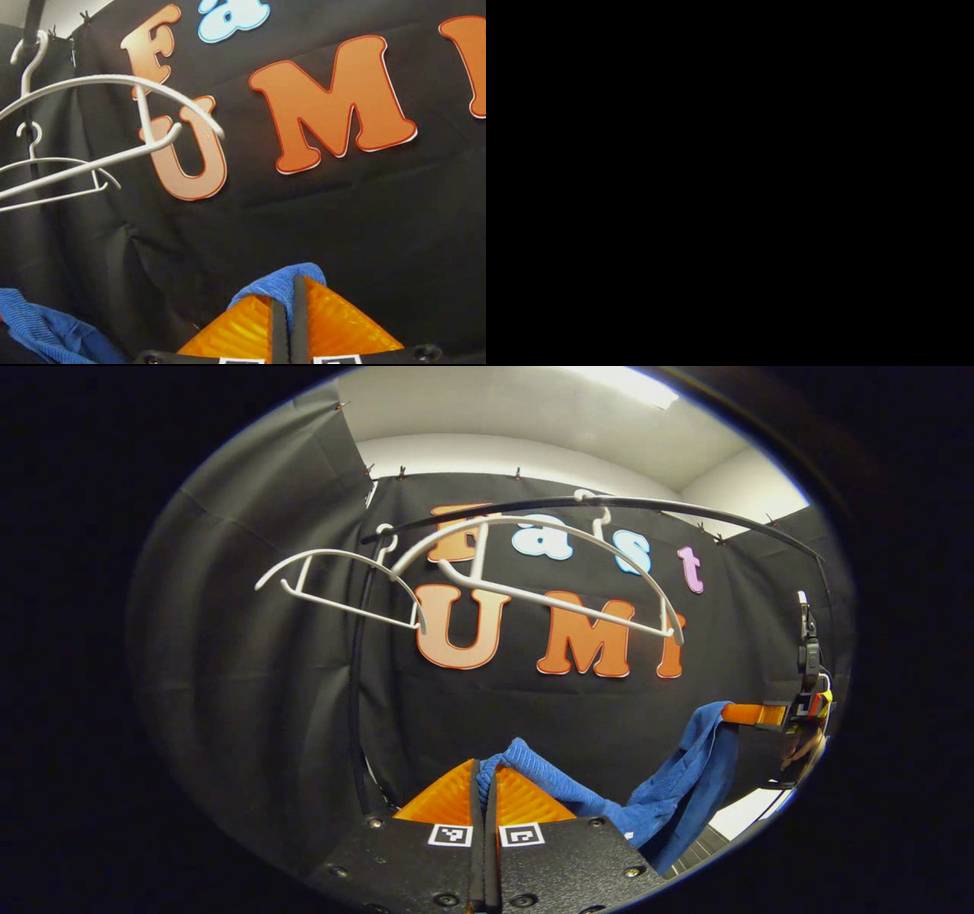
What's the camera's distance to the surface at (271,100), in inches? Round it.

28in

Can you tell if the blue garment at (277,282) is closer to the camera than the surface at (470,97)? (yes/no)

Yes

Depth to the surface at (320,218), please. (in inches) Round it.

28in

